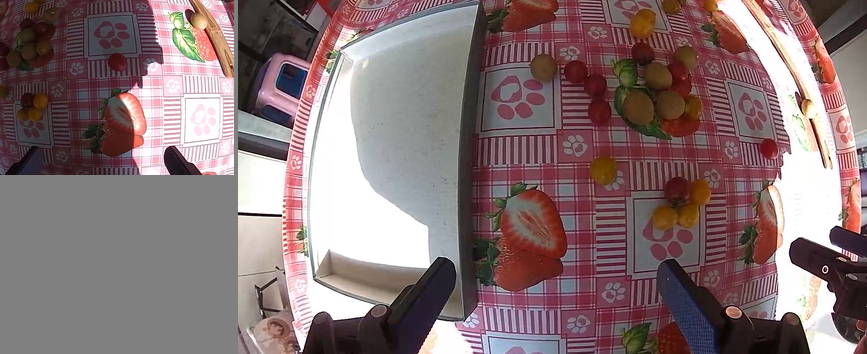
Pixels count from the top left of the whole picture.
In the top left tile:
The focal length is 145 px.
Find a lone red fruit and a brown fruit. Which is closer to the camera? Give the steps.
Lone red fruit: pixel (117, 61), depth ≈ 16.7 cm
Brown fruit: pixel (199, 21), depth ≈ 14.3 cm
Comparison: 14.3 < 16.7
Closer to the camera: brown fruit
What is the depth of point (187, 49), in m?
0.168
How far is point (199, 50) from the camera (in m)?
0.166
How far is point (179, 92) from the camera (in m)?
0.174
